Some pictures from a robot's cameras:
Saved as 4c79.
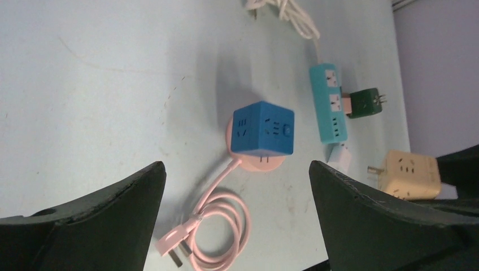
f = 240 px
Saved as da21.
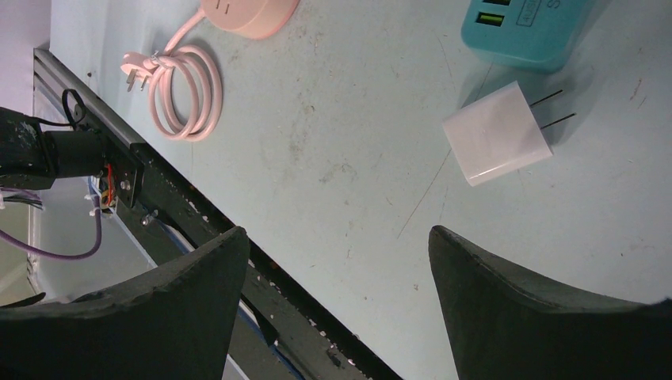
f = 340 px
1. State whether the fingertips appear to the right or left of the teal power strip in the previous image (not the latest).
left
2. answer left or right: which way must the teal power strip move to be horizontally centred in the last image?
left
